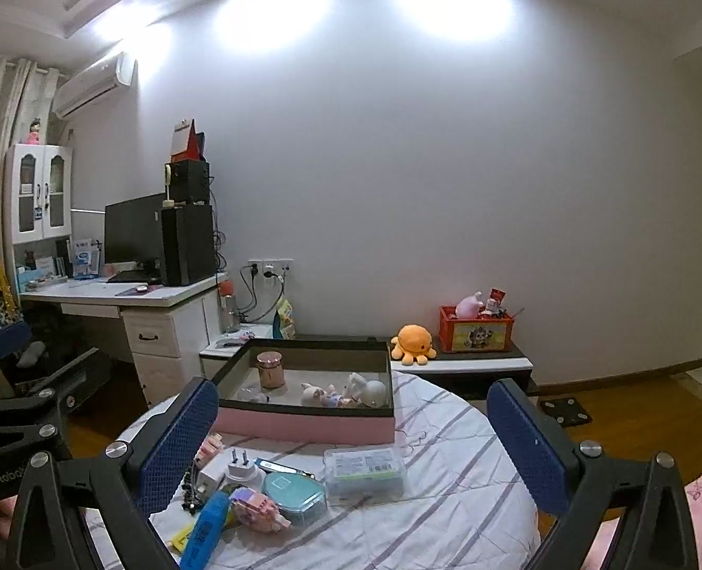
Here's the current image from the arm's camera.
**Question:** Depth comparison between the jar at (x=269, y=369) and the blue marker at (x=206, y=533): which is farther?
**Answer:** The jar is deeper.

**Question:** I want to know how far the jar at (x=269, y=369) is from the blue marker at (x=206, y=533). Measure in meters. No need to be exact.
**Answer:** That's roughly 0.3m.

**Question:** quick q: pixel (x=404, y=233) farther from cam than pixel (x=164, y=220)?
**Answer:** yes

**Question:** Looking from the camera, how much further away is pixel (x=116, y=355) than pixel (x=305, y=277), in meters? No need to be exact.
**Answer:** That's about 0.3m.

